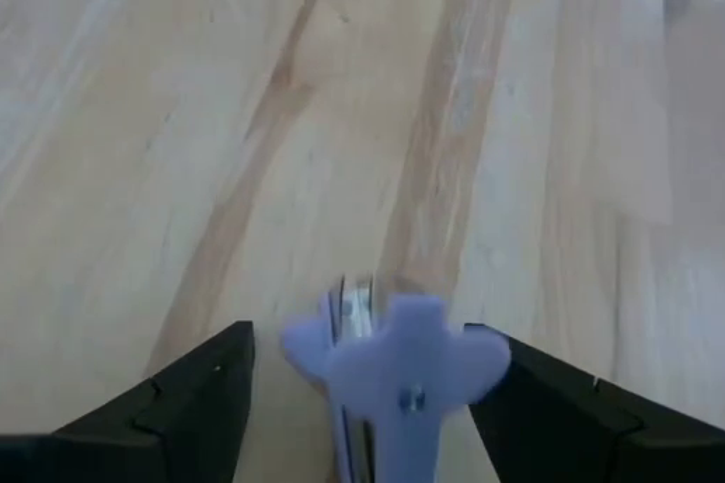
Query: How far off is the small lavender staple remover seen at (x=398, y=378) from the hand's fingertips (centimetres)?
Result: 2.2
